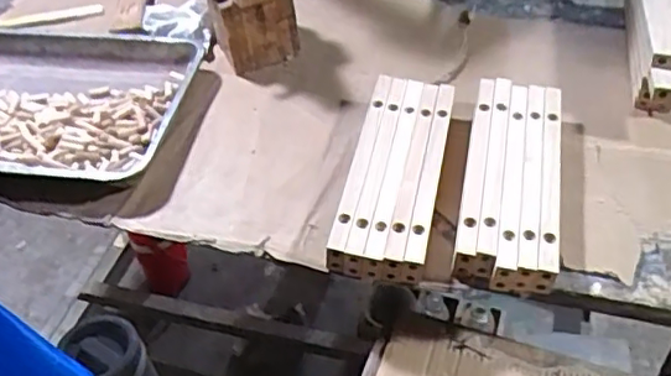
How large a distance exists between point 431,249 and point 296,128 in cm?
26.1

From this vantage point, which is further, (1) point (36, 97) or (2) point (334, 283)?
(2) point (334, 283)

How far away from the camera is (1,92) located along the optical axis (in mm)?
982

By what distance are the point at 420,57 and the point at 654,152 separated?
37.2cm

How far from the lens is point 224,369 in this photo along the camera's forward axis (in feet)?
5.075

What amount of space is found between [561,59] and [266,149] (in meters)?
0.410

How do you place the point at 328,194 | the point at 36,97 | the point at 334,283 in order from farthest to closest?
the point at 334,283, the point at 36,97, the point at 328,194

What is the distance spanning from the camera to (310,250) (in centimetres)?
75.3

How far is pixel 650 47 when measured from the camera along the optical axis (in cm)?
85.5

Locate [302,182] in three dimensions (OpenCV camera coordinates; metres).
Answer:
(-0.041, -0.007, 0.865)

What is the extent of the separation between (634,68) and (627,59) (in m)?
0.035

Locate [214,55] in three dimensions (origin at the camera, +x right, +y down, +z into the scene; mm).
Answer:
(-175, -193, 1014)

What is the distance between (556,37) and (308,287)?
982mm

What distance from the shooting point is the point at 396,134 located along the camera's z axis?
84.5 centimetres

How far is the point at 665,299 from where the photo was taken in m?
0.690

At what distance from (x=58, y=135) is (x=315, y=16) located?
0.443 metres

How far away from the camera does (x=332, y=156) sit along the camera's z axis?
87.1cm

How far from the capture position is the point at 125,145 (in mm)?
882

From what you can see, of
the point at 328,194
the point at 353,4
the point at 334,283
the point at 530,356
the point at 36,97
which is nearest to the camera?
the point at 530,356

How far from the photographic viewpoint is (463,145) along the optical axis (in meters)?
0.849

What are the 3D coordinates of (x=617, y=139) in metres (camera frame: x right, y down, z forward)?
(0.353, -0.061, 0.876)

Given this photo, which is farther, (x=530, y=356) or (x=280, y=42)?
(x=280, y=42)

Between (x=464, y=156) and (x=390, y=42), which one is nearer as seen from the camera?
(x=464, y=156)
